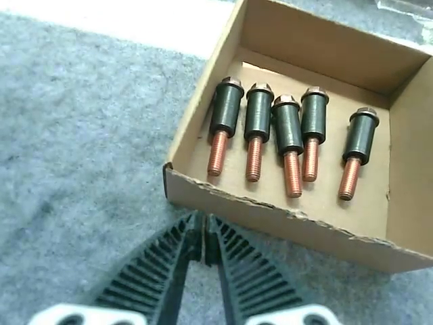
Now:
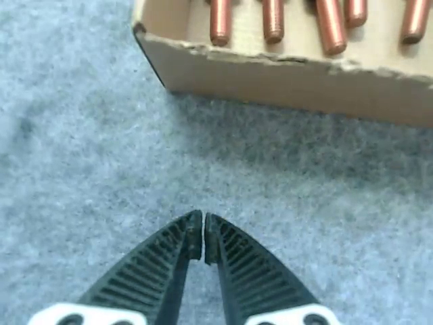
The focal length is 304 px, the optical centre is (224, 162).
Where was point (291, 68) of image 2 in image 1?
[264, 209]
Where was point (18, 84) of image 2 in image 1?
[50, 173]
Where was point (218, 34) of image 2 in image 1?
[214, 168]
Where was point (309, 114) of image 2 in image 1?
[271, 237]
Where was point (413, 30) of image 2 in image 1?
[346, 192]
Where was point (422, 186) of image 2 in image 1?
[350, 310]
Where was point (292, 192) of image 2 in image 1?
hidden
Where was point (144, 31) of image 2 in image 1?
[171, 168]
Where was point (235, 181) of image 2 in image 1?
[208, 283]
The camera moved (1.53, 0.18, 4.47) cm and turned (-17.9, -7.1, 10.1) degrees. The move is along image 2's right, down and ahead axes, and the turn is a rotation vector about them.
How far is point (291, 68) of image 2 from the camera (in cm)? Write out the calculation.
Match in image 1: (264, 209)
Lens distortion: small
With the camera's turn undone = (264, 209) rotated by (17.9, 7.1, -10.1) degrees = (303, 102)
Parallax in y = 102 - 68 = 34 px
Pixels from centre = 102 - 162 = -60 px
Depth = (focal length × move down - pixels from centre × move ahead) / parallax = (304 × 0.18 - (-60) × 4.47) / 34 = (54.72 - (-268.2)) / 34 = 322.92 / 34 = 9.5 cm
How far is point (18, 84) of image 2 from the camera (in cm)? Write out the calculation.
Match in image 1: (50, 173)
Lens distortion: small
With the camera's turn undone = (50, 173) rotated by (17.9, 7.1, -10.1) degrees = (90, 105)
Parallax in x = 90 - 18 = 72 px
Pixels from centre = 90 - 224 = -134 px
Depth = (focal length × move right - pixels from centre × move ahead) / parallax = (304 × 1.53 - (-134) × 4.47) / 72 = (465.12 - (-598.98)) / 72 = 1064.1 / 72 = 14.8 cm
